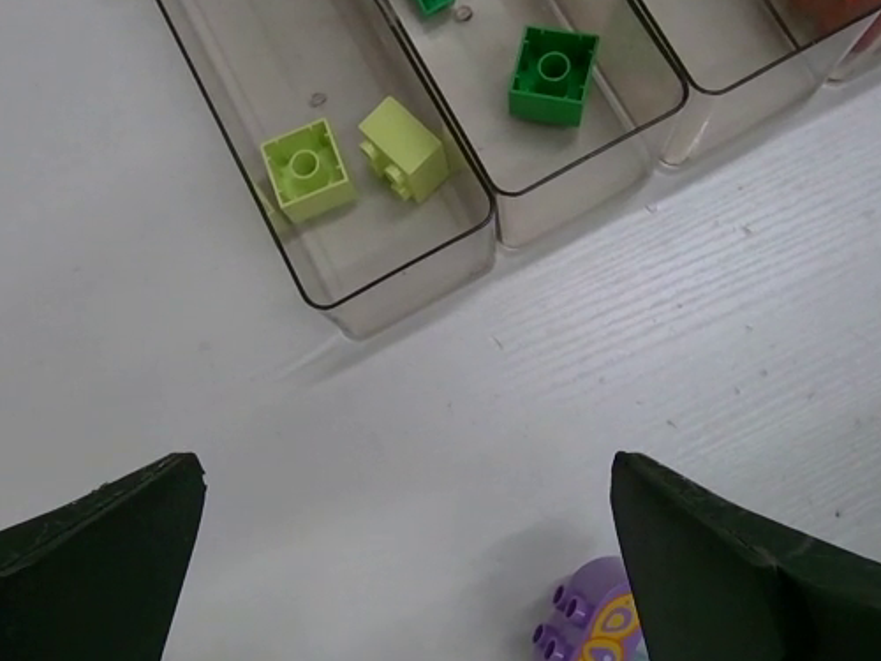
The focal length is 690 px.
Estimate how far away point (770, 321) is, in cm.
28.6
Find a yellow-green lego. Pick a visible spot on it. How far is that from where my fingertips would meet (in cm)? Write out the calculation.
Where the fingertips would meet: pixel (400, 467), depth ≈ 14.9 cm
Yellow-green lego: pixel (406, 154), depth ≈ 28.0 cm
Forward = object depth - fingertip depth = 28.0 - 14.9 = 13.1 cm
Right of the fingertips ≈ -0.3 cm
Down from the fingertips ≈ -11.3 cm
Total distance = √(forward² + right² + down²) = √(13.1² + (-0.3)² + (-11.3)²) = 17.3 cm
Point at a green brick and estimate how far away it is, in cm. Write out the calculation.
Position in the image: (550, 83)
Edge pixels: (516, 68), (588, 83)
Span in pixels = √((588 - 516)² + (83 - 68)²) = 74 px
True span ≈ 3.2 cm
Distance = focal length · true span / span in pixels = 690 · 3.2 / 74 = 29.8 cm
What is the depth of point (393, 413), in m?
0.30
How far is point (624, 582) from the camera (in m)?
0.23
